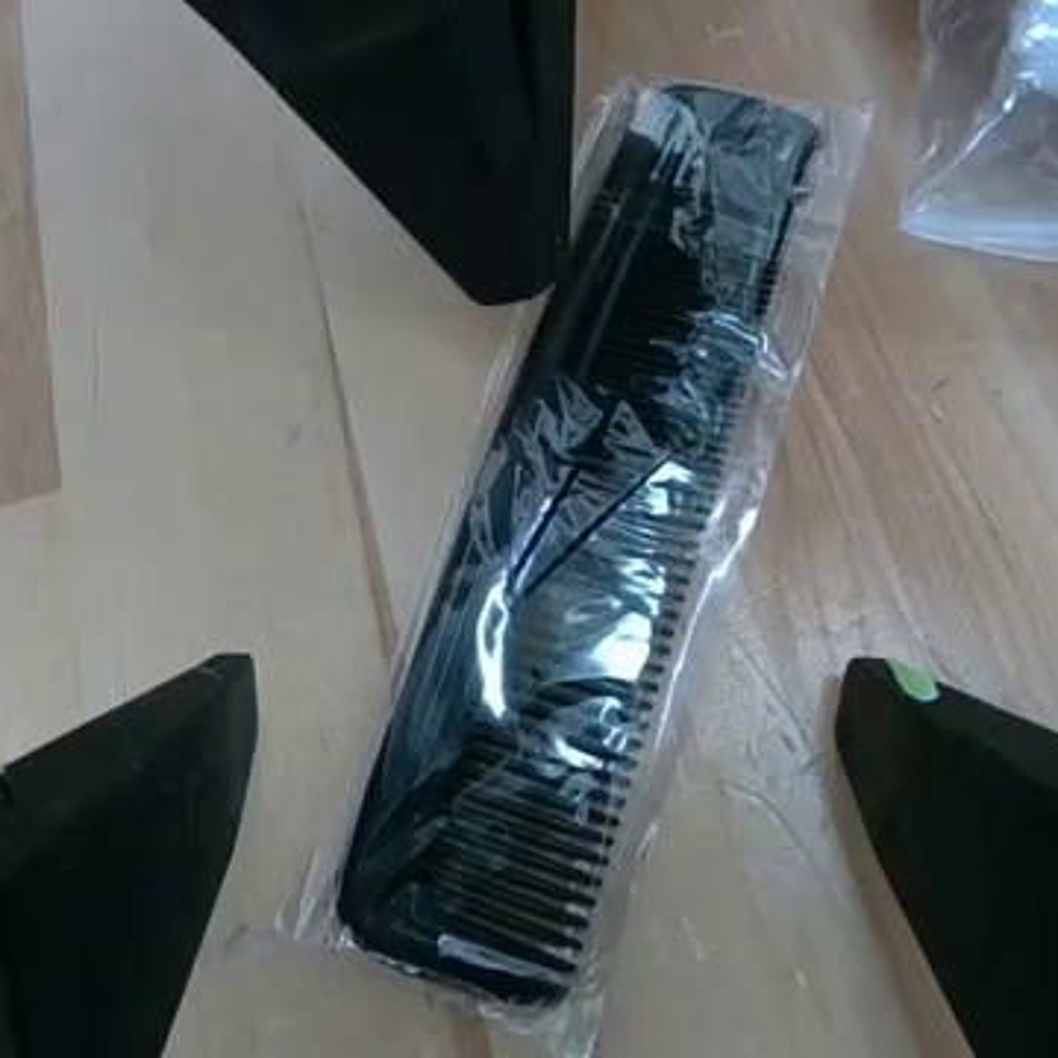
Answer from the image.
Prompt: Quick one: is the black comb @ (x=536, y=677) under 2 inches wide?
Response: Yep

